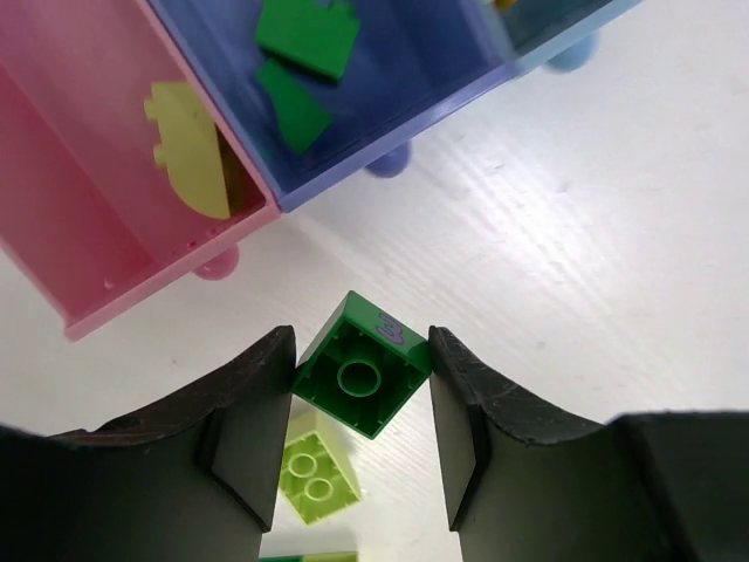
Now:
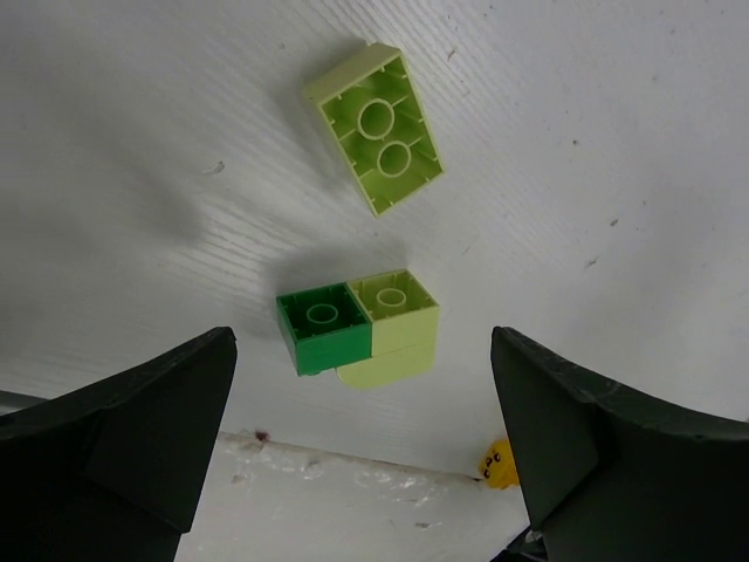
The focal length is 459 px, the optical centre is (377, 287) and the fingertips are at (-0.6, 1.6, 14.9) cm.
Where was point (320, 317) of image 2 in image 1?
out of view
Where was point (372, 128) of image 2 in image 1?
[300, 470]
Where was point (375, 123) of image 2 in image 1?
[303, 467]
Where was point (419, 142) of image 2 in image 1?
[338, 480]
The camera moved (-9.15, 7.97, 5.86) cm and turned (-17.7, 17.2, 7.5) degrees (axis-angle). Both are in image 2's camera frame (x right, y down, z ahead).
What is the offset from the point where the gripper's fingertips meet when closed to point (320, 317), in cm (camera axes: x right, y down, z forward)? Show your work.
Same point in image 1: out of view, so can't triangulate
Depth by eye ≈ 19.6 cm
Right of the camera = (x − centre x) × depth ÷ focal length = (320 − 377) × 19.6 ÷ 459 = -2.4 cm
Down from the camera = (y − centre y) × depth ÷ focal length = (317 − 287) × 19.6 ÷ 459 = 1.3 cm
From the fingertips = (right, down, depth) − fingertips = (-2.4, 1.3, 19.6) − (-0.6, 1.6, 14.9) = (-1.8, -0.3, 4.7) cm
Is that point where the fingertips would close? no
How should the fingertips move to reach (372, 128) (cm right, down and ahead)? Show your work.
Same point in image 1: (300, 470)
Lens distortion: small
With the camera's turn undone = (300, 470) rotated by (17.7, -17.2, -7.5) degrees = (175, 346)
Disparity in y = 346 − 128 = 218 px
Pixels from centre = 346 − 287 = 59 px
Depth = (focal length × move down − pixels from centre × move ahead) ÷ disparity = (459 × 7.97 − 59 × 5.86) ÷ 218 = (3658.23 − 345.74) ÷ 218 = 3312.49 ÷ 218 = 15.2 cm
Right of the camera = (x − centre x) × depth ÷ focal length = (372 − 377) × 15.2 ÷ 459 = -0.2 cm
Down from the camera = (y − centre y) × depth ÷ focal length = (128 − 287) × 15.2 ÷ 459 = -5.3 cm
From the fingertips = (right, down, depth) − fingertips = (-0.2, -5.3, 15.2) − (-0.6, 1.6, 14.9) = (0.4, -6.9, 0.3) cm
Is that point where the fingertips would close? no
